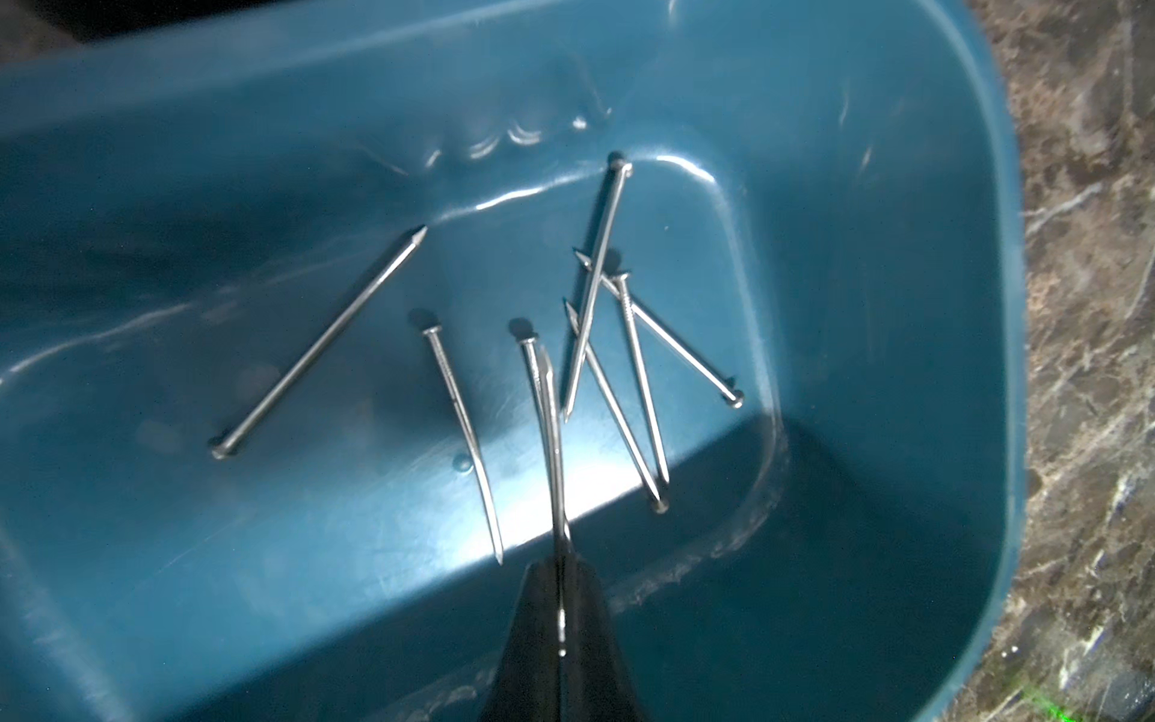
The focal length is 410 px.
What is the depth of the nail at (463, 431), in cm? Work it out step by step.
Actual size: about 7.1 cm
Endpoints: (430, 327), (503, 551)
Apparent size = sqrt((503 - 430)^2 + (551 - 327)^2) = 236 px
Depth = focal length * actual size / apparent size = 410 * 7.1 / 236 = 12.3 cm
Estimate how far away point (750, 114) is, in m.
0.098
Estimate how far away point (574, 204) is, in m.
0.118
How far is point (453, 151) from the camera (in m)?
0.090
